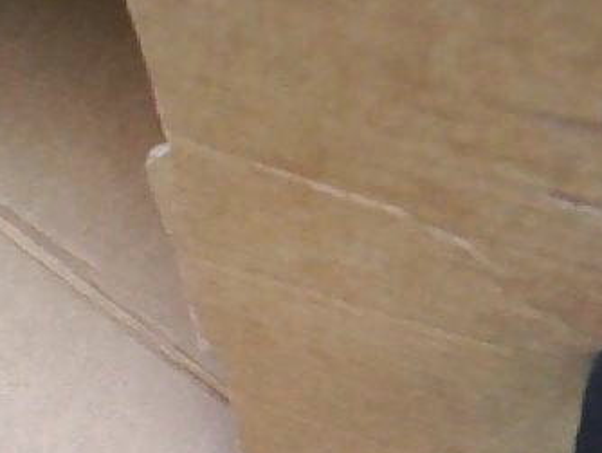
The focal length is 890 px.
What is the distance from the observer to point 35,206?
0.911 feet

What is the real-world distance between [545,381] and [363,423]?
0.046 meters

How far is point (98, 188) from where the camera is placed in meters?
0.280

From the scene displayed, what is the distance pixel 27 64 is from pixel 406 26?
24.6 centimetres

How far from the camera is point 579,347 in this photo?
4.99 inches

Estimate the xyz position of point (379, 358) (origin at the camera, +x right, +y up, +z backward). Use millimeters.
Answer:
(13, -22, -150)

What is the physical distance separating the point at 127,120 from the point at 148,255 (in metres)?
0.053

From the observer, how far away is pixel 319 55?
0.098 metres

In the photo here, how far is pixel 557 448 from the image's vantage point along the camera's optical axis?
15.4 centimetres

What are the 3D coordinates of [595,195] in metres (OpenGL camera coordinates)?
(0.033, 0.004, -0.102)

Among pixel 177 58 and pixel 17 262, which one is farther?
pixel 17 262

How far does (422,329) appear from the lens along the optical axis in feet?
0.452

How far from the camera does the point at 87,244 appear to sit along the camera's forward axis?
269mm

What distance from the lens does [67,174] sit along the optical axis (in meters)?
0.283

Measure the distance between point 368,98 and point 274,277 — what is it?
0.046 m

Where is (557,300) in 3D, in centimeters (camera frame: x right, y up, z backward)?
(3.4, -1.0, -12.0)

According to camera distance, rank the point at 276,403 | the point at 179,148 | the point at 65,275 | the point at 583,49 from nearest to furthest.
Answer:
1. the point at 583,49
2. the point at 179,148
3. the point at 276,403
4. the point at 65,275

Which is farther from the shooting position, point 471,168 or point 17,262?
point 17,262

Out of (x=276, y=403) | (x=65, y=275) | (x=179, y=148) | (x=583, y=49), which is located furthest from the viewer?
(x=65, y=275)

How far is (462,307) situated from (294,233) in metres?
0.026

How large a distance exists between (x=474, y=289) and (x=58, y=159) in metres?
0.194

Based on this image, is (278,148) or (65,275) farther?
(65,275)

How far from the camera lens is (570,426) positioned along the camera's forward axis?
0.146 meters
